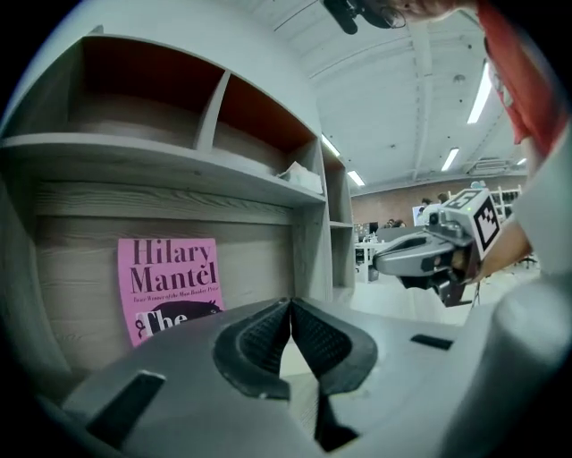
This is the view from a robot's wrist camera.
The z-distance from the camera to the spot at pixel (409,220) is 3.43 metres.
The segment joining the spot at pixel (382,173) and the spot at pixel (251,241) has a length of 4.76 metres.
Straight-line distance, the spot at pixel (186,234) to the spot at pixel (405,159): 4.52 metres.
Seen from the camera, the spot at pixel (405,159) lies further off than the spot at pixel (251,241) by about 2.33 metres.
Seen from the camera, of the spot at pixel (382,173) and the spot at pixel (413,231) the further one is the spot at pixel (382,173).
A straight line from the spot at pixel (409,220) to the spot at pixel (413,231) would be 2.89 metres long.
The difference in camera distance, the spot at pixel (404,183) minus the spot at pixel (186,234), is 3.32 metres.
